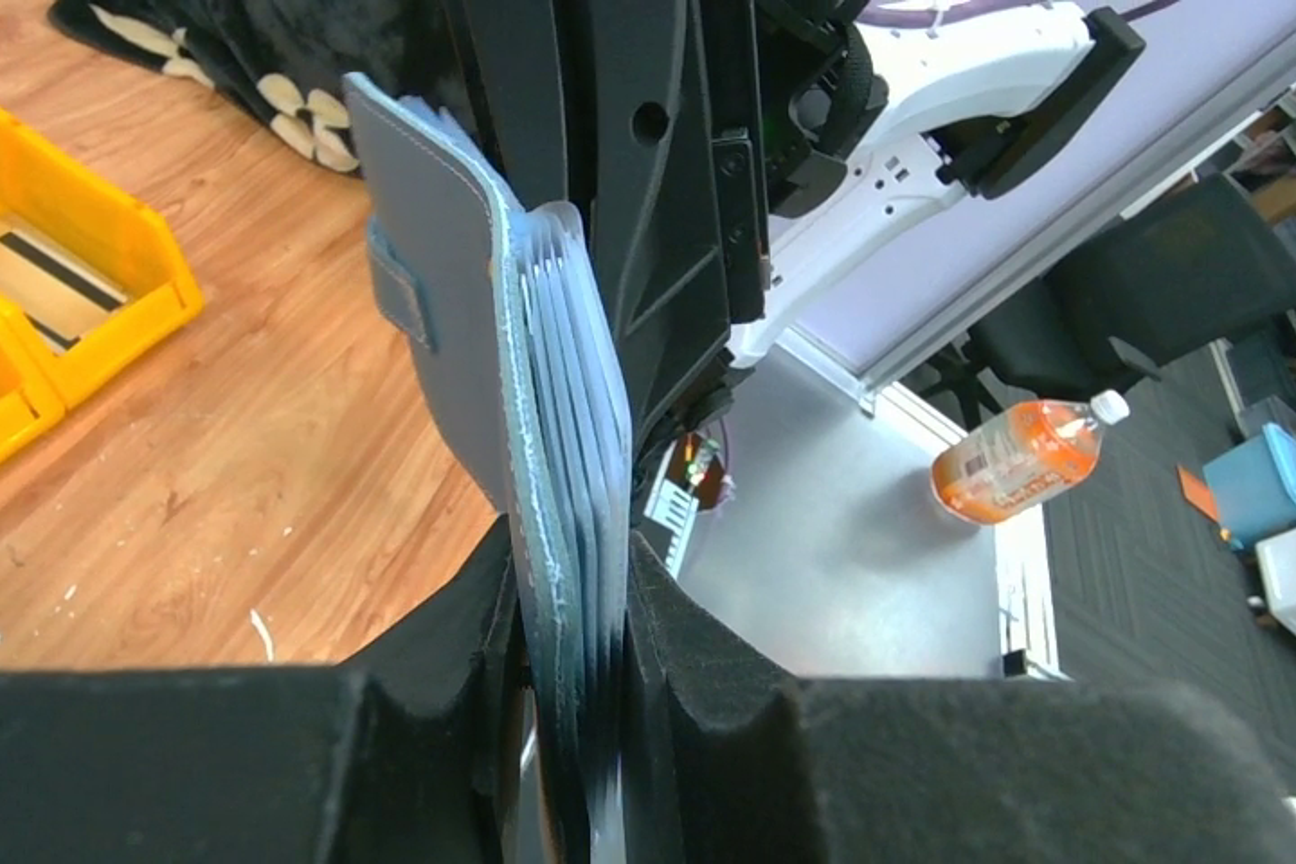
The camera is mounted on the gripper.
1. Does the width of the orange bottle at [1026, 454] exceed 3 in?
yes
